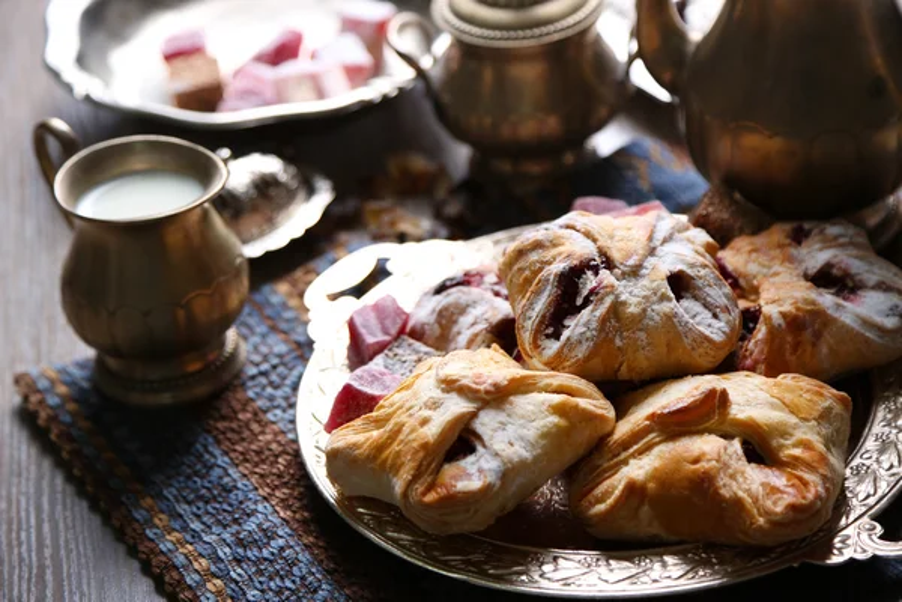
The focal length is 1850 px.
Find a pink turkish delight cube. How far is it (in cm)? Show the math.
Pixel: (361, 395)
Edges: (323, 426), (390, 372)
Size in the image = √((390 - 323)² + (426 - 372)²) = 86 px
Real size ≈ 2.8 cm
Distance = focal length · real size / size in the image = 1850 · 2.8 / 86 = 60.2 cm
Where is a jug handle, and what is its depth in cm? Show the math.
Pixel: (44, 149)
Edges: (51, 118), (69, 224)
Size in the image = √((69 - 51)² + (224 - 118)²) = 108 px
Real size ≈ 4.1 cm
Distance = focal length · real size / size in the image = 1850 · 4.1 / 108 = 70.2 cm
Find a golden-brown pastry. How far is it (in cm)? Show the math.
Pixel: (468, 438)
Edges: (329, 474), (609, 405)
Size in the image = √((609 - 329)² + (474 - 405)²) = 288 px
Real size ≈ 8.9 cm
Distance = focal length · real size / size in the image = 1850 · 8.9 / 288 = 57.2 cm
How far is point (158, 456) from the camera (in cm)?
66.1
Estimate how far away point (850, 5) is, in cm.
64.0
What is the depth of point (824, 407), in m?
0.576
